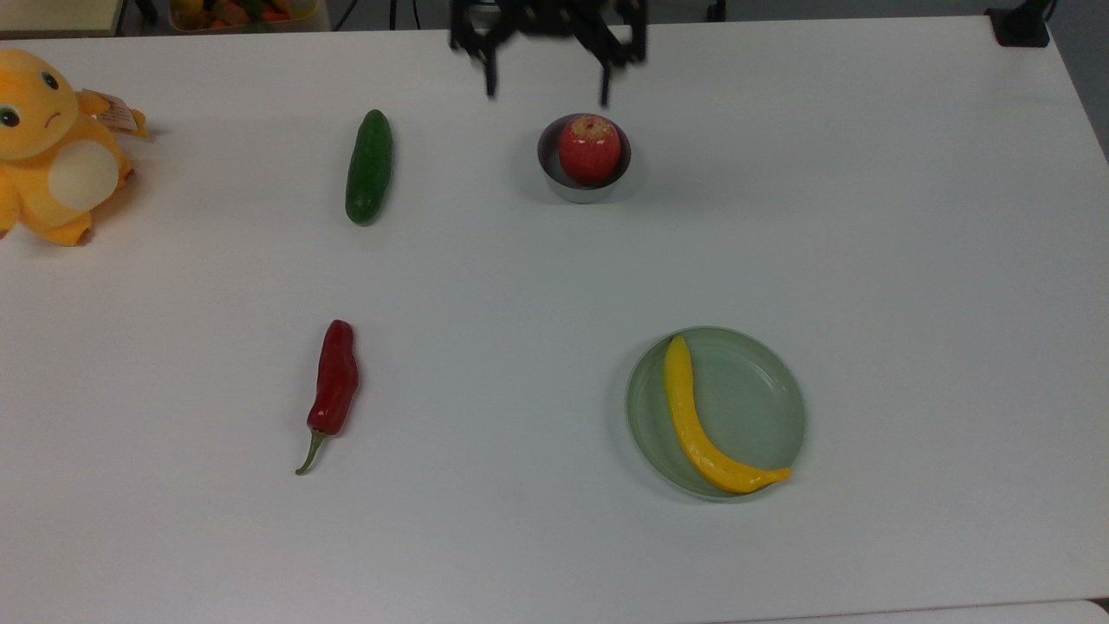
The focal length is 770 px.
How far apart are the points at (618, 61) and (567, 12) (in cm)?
6.2
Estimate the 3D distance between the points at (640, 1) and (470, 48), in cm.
13.8
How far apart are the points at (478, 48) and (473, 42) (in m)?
0.008
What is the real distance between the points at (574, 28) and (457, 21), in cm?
8.9
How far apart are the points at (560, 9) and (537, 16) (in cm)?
2.2
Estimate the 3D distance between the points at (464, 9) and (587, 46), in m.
0.10
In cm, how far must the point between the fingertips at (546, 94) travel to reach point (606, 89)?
5.2
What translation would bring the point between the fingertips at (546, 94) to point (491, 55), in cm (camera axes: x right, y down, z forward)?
-4.3, -2.2, -3.0
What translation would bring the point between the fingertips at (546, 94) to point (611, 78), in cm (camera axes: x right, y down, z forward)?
5.2, -0.5, -2.8
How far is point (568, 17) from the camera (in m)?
0.56
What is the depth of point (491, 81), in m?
0.62
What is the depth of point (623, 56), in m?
0.59
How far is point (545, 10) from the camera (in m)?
0.56
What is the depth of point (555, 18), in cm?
56.8
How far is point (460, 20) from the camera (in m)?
0.58
